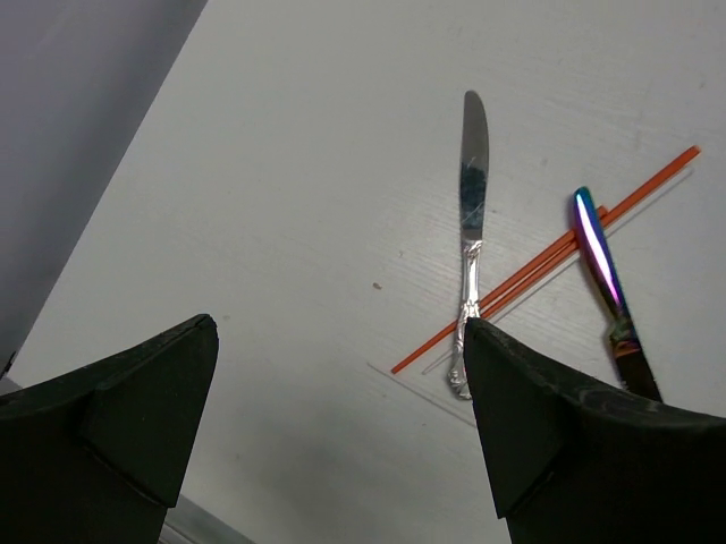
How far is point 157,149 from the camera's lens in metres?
0.38

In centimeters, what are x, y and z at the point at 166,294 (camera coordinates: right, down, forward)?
(-15.3, 1.5, 36.2)

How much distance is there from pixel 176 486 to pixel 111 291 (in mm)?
301

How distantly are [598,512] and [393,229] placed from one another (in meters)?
0.28

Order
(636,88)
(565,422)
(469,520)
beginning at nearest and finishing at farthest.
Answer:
1. (565,422)
2. (469,520)
3. (636,88)

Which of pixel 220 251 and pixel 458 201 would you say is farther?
pixel 220 251

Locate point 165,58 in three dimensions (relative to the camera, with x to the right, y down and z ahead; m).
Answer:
(-0.171, -0.197, 0.398)

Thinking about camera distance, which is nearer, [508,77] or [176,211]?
[508,77]

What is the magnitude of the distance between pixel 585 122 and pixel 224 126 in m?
0.28

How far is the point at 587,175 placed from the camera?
318mm

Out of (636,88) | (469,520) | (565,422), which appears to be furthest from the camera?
(636,88)

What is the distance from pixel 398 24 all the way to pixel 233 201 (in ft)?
0.65

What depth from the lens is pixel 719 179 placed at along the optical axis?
30.2cm

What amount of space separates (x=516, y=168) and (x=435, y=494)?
9.44 inches

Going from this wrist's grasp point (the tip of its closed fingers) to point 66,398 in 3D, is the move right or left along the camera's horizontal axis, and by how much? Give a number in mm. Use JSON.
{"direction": "left", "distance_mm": 46}

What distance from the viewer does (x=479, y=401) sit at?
13.0 cm

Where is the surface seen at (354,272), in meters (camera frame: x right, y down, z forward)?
(0.000, -0.003, 0.337)

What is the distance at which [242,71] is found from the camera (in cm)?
37.9

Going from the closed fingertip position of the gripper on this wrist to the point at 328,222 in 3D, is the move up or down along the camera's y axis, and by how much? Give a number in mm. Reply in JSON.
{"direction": "up", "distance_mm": 58}

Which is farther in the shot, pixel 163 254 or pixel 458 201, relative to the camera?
pixel 163 254

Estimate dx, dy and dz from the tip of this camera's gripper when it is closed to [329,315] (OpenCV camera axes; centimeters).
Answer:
(-1.3, 1.3, 18.6)

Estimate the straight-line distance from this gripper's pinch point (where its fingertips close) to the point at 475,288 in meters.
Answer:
0.19

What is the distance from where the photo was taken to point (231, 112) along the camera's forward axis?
375mm

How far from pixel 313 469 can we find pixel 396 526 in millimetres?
69

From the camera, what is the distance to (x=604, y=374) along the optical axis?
0.30 metres

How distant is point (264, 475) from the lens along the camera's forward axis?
0.33 metres

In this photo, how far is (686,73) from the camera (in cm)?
31.6
